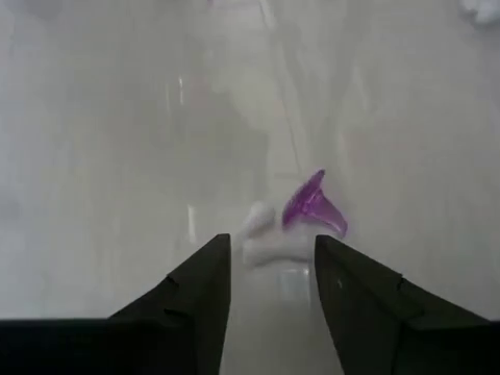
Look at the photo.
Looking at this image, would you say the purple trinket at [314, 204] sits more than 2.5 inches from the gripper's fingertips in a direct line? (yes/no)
no
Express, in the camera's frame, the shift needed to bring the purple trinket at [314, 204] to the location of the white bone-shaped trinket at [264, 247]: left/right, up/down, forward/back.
left by 0.7 inches, then down by 0.6 inches, then back by 0.2 inches
